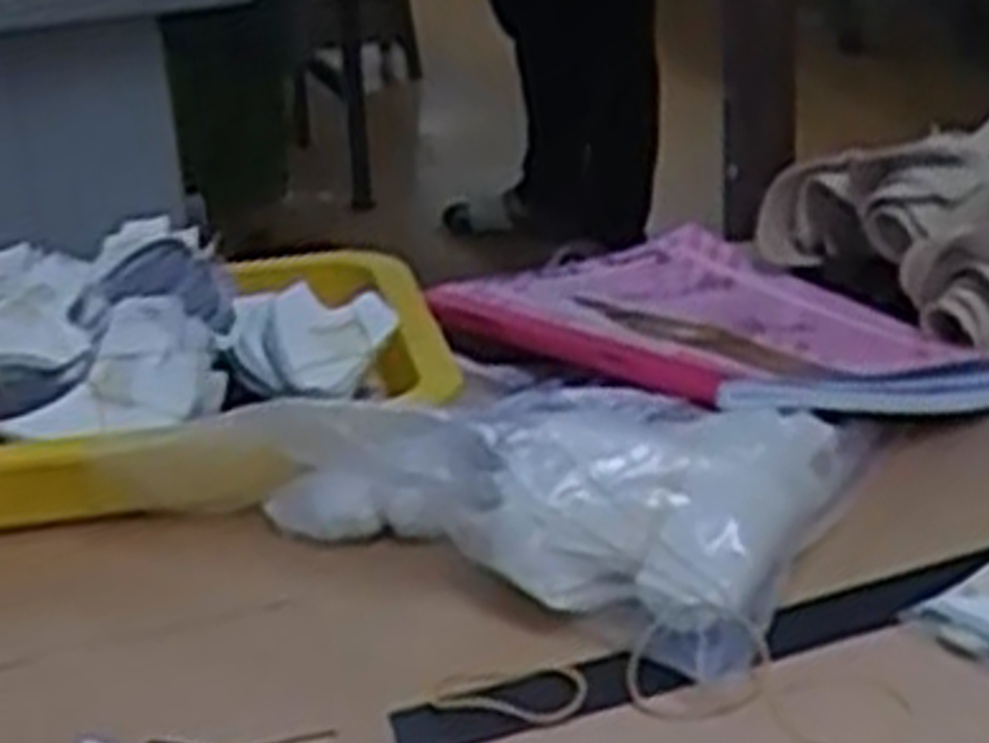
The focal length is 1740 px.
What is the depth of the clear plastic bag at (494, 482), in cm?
64.9
